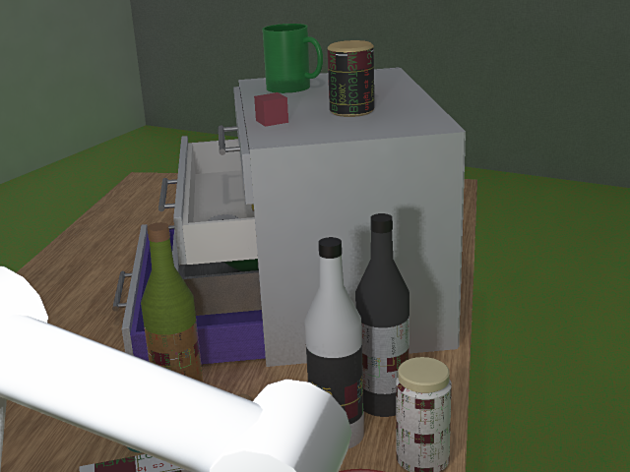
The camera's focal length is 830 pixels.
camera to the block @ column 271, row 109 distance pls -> About 132cm.
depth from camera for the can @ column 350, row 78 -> About 132cm.
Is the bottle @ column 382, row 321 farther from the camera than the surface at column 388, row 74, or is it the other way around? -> The surface at column 388, row 74.
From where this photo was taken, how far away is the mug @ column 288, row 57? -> About 149cm.
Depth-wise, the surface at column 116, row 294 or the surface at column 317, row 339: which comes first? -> The surface at column 317, row 339.
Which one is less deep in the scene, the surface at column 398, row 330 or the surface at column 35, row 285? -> The surface at column 398, row 330.
